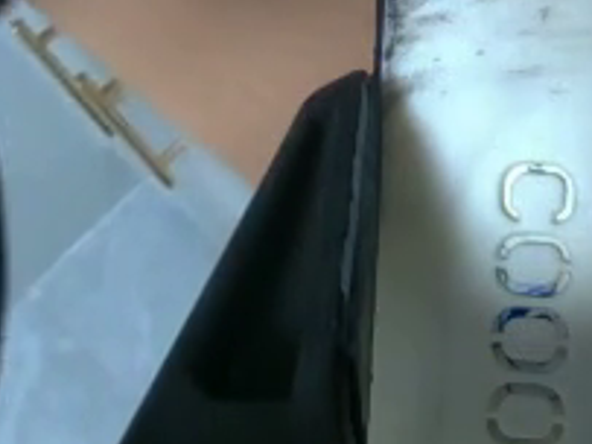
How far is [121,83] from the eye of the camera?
589 mm

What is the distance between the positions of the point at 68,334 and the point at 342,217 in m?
1.451

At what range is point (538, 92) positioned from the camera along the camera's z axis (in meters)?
0.124

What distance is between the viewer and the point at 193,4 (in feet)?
1.992

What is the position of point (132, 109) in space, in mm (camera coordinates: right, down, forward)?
(-91, -66, 576)

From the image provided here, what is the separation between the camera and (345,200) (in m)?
0.110

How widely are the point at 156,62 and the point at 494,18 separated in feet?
1.587

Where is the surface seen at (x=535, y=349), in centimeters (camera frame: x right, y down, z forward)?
(3.1, 1.6, 12.0)

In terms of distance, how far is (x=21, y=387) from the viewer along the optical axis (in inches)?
58.93

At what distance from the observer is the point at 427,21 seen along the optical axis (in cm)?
12.9

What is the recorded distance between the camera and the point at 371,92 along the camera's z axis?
128mm

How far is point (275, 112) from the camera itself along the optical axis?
54.4cm

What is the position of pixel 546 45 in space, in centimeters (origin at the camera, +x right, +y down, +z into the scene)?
(3.4, -2.4, 12.5)

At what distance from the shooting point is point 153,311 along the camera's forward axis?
1.483 meters

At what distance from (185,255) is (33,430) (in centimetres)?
31.6
